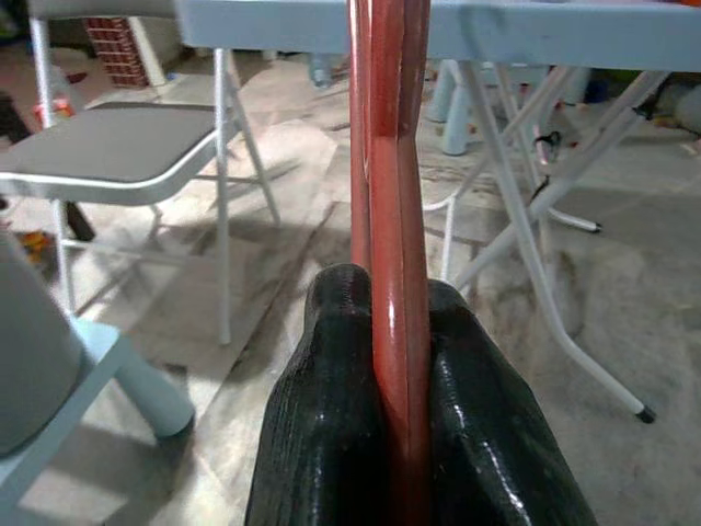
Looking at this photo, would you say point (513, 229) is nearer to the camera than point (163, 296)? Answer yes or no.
yes
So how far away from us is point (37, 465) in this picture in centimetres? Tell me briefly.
Looks like 59.0 cm.
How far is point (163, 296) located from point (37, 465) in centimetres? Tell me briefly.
That's roughly 57.0 cm.
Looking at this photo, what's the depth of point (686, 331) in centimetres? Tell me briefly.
98.6 cm or so.
